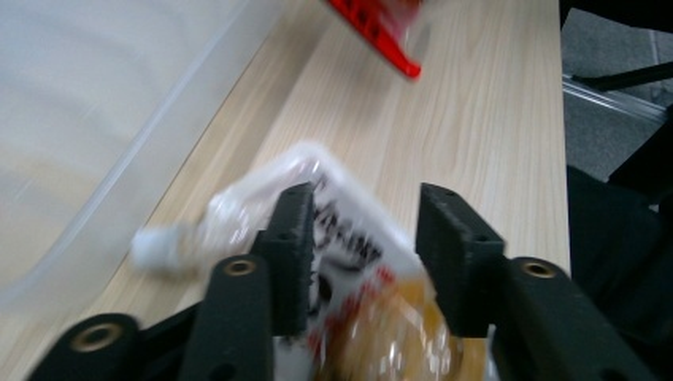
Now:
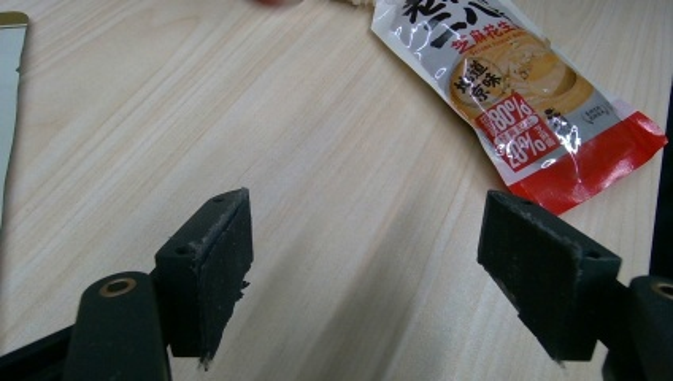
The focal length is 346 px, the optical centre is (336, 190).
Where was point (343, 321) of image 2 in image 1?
out of view
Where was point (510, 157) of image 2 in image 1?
out of view
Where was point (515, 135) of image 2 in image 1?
out of view
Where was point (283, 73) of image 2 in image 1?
out of view
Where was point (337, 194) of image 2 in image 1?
out of view
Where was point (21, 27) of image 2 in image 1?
out of view
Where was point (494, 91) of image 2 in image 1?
out of view
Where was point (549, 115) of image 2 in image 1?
out of view
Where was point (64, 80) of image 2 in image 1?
out of view
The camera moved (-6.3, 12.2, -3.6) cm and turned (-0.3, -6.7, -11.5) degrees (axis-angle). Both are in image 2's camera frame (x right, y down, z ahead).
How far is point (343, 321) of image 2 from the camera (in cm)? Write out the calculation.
In image 1: out of view, so can't triangulate
Depth ~ 12.1 cm
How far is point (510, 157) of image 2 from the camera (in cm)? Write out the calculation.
In image 1: out of view, so can't triangulate
Depth ~ 14.7 cm
